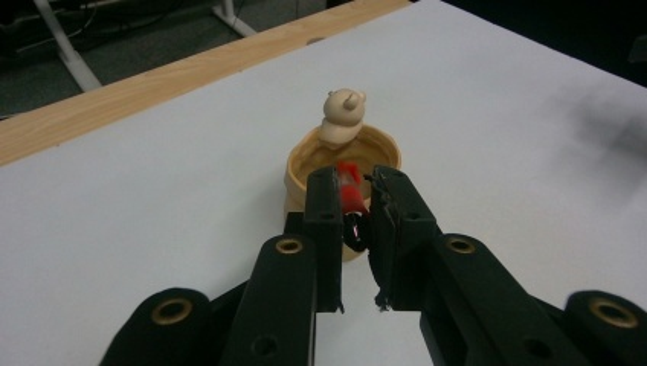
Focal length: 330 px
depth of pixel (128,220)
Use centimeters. Judging by eye, pixel (128,220) is 26.3 cm from the camera.
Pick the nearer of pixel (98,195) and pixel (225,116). Of pixel (98,195) and pixel (225,116), the one in front from the camera's view is pixel (98,195).
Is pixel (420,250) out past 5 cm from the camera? Yes
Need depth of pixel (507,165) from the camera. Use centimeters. Seen from the camera, pixel (507,165) lies at a depth of 33.2 cm.
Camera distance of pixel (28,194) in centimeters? The camera is separated from pixel (28,194) by 27.2 cm.
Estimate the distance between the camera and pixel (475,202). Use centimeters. The photo places pixel (475,202) at a depth of 30.0 cm.
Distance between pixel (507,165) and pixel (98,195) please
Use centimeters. The direct distance between pixel (507,165) and pixel (98,195) works out to 37.9 cm.
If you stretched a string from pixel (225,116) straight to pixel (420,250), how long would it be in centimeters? The direct distance between pixel (225,116) and pixel (420,250) works out to 31.0 cm.
